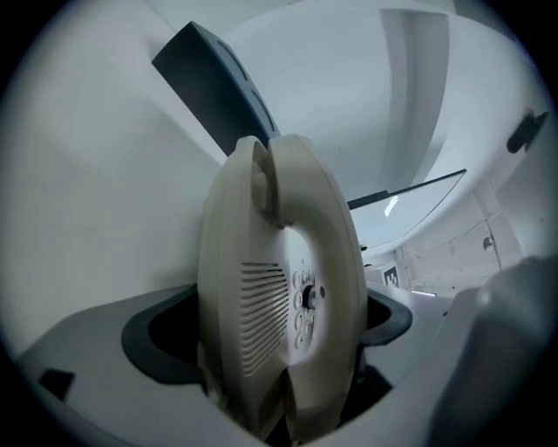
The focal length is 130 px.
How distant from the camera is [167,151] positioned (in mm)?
87

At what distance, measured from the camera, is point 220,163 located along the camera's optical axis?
15.7 cm

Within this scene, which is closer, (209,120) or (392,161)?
(209,120)

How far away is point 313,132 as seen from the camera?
509 millimetres

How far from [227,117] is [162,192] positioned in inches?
4.76

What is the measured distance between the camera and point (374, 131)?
1.590 feet

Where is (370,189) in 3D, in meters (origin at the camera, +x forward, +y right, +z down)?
(0.879, 0.703, -0.238)

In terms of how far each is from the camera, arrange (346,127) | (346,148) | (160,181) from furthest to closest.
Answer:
(346,148) → (346,127) → (160,181)

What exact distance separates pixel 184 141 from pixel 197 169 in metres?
0.034

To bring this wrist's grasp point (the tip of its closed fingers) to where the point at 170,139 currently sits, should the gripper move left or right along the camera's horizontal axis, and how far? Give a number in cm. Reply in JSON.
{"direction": "left", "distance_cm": 10.9}

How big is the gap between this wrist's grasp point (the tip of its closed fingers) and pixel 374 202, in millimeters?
522

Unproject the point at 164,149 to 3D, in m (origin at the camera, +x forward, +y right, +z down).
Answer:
(0.084, -0.099, -0.061)

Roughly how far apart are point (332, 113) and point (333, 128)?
7.1cm

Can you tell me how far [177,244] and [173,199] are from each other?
1.43 inches

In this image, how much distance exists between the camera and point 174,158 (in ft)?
0.307

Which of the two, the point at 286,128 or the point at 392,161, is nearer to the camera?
the point at 286,128

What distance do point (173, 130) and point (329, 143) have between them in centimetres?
64.4

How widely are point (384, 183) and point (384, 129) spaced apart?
1.568 feet

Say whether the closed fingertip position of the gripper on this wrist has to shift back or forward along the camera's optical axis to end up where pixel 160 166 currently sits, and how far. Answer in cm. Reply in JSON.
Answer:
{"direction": "back", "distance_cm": 3.0}

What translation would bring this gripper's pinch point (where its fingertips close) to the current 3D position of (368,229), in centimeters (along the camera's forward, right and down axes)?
(62.6, 55.2, -0.1)

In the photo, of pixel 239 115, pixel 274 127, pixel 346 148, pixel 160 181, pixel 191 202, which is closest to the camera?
pixel 160 181

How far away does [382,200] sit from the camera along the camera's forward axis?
0.454m

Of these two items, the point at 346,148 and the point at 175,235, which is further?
the point at 346,148

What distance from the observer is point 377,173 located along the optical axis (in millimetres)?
728

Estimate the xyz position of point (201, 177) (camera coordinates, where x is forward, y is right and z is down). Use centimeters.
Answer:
(12.2, -8.1, -4.5)

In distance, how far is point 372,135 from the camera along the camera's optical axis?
50.7 cm

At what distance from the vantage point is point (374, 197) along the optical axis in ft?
1.473
